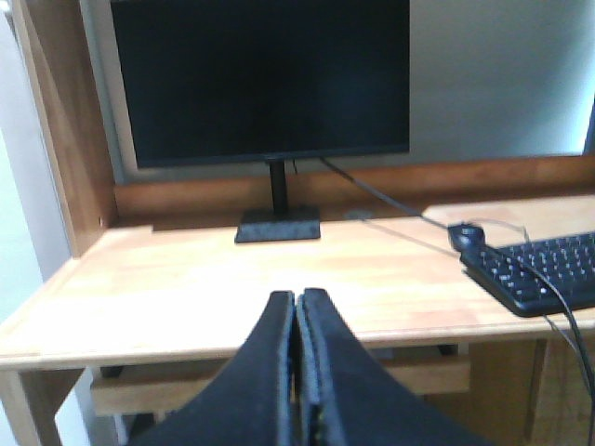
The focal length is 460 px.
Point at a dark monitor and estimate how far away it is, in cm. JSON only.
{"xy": [260, 80], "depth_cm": 86.7}
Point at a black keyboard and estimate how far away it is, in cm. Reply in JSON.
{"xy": [541, 268], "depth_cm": 68.3}
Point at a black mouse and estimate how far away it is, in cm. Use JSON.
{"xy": [465, 234], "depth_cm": 81.8}
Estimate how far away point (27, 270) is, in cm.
89.3
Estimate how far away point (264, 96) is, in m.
0.88
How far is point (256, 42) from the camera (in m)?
0.85
